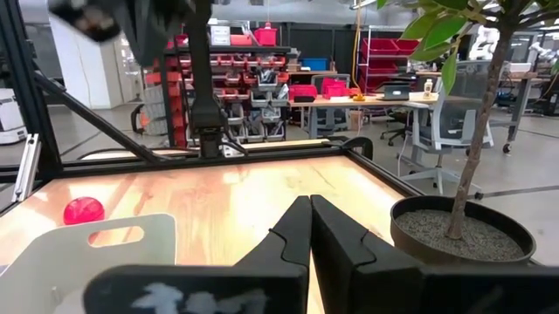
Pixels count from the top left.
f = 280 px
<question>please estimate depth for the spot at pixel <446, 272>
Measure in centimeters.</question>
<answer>About 3 cm.</answer>
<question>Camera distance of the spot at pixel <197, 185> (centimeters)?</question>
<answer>About 61 cm.</answer>
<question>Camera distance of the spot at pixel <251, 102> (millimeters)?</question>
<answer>About 2282 mm.</answer>
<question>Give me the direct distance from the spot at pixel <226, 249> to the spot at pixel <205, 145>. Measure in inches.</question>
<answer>About 15 in.</answer>
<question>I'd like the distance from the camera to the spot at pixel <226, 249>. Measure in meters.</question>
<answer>About 0.40 m.</answer>
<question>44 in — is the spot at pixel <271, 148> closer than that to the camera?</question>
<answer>Yes.</answer>
